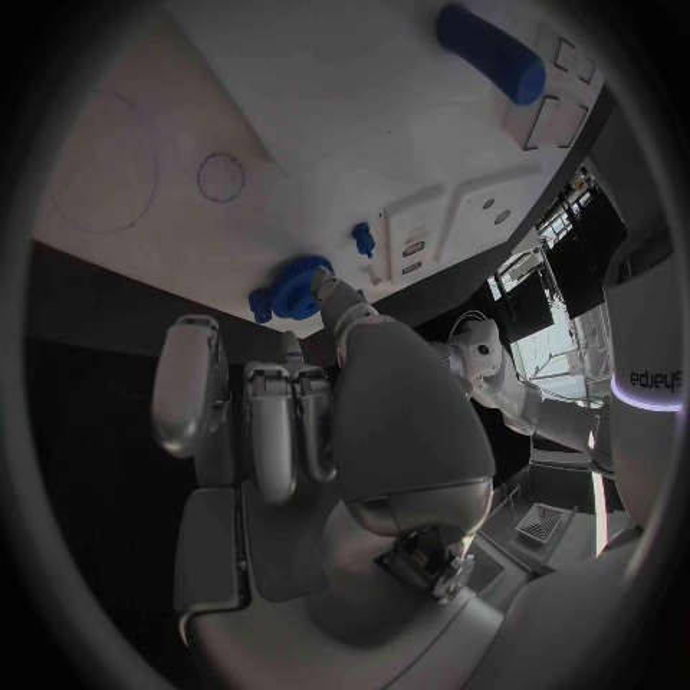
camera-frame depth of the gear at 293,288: 14.9 cm
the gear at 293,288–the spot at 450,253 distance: 20.0 cm
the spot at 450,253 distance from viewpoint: 21.4 cm
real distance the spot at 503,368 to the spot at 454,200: 31.3 cm
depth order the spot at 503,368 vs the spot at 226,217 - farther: the spot at 503,368
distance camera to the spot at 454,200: 12.9 cm
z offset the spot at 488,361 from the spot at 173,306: 14.5 cm
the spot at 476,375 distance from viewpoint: 29.6 cm
